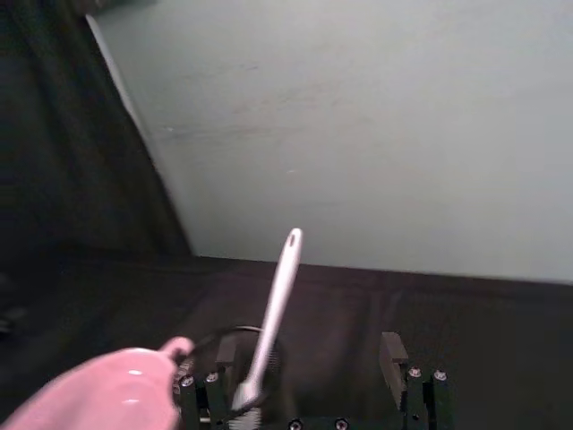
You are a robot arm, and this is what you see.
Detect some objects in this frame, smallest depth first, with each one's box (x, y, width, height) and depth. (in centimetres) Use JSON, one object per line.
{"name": "white brush", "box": [229, 228, 74, 202], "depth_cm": 29.0}
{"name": "pink plastic bowl", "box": [3, 337, 189, 93], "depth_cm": 36.5}

